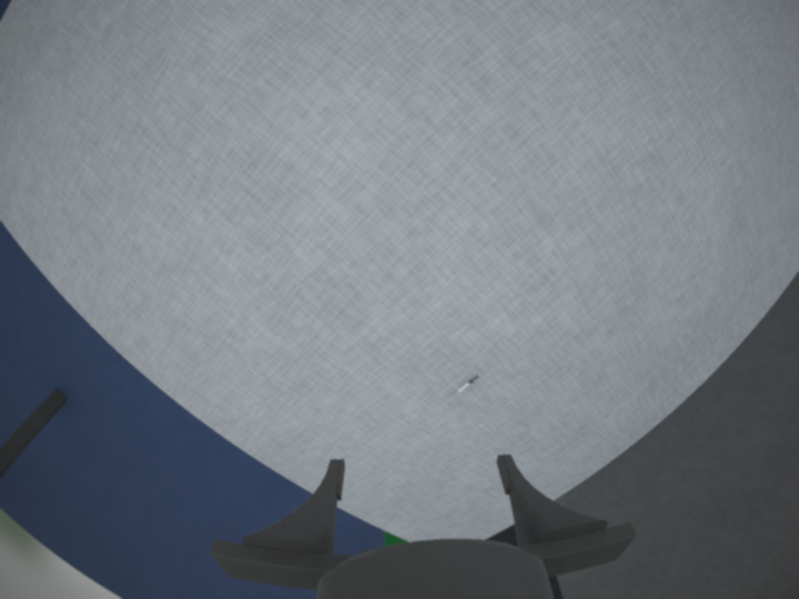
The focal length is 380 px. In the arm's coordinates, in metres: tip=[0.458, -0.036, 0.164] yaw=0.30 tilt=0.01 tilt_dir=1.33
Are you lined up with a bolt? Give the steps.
Bolt: pixel (468, 383)
Spot straight below the gripper: (409, 327)
Error right in the picture ≈ 0.040 m
Error up in the picture ≈ -0.042 m
Picture right, in the arm's axes = (cos(yaw), sin(yaw)) = (cos(0.30), sin(0.30)) = (0.955, 0.296)
Picture up, in the arm's axes = (-sin(yaw), cos(yaw)) = (-0.296, 0.955)
Move = error right × picture right + error up × picture up = 0.040 × (0.955, 0.296) + (-0.042) × (-0.296, 0.955) = (0.051, -0.028) m
New position = tip + move = (0.458, -0.036) + (0.051, -0.028) = (0.509, -0.064) m
Distance to move = √(0.051² + (-0.028)²) = 0.058 m
Lined up (within 0.02 m)? 0.058 ≥ 0.02, so no
